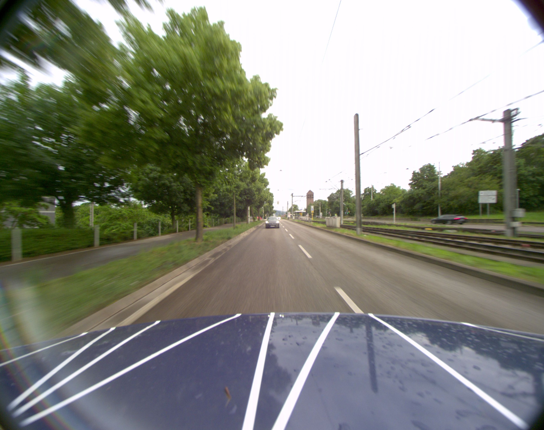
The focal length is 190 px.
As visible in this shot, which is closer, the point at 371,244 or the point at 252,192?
the point at 371,244

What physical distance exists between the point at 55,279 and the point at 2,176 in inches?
315

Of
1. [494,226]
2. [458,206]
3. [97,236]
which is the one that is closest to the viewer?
[97,236]

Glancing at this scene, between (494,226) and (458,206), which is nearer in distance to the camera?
(494,226)

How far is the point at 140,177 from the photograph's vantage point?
50.2ft

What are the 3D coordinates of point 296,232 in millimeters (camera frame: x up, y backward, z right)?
(-1438, -18137, 2249)

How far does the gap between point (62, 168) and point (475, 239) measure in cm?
2184

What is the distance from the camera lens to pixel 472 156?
45.8m

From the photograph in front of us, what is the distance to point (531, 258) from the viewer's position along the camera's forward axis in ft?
22.8

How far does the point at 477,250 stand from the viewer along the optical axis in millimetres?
8745

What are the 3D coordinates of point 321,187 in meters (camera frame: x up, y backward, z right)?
(4.88, -31.61, 7.92)

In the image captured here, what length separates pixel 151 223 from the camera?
3242cm

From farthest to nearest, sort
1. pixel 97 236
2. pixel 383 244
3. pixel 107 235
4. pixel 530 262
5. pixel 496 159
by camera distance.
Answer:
pixel 496 159
pixel 107 235
pixel 97 236
pixel 383 244
pixel 530 262

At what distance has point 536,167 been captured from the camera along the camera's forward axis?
114 ft

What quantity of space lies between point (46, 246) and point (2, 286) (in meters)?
3.69

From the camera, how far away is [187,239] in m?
13.1

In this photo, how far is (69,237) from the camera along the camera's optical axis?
8.19 meters

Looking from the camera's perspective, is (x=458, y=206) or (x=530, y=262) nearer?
(x=530, y=262)

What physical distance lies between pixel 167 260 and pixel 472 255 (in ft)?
35.0

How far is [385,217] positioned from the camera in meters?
48.9

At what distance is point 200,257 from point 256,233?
1076 centimetres

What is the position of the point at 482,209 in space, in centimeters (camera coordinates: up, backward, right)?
(136, -3210, 3521)

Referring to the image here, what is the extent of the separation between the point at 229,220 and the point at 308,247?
90.6 ft
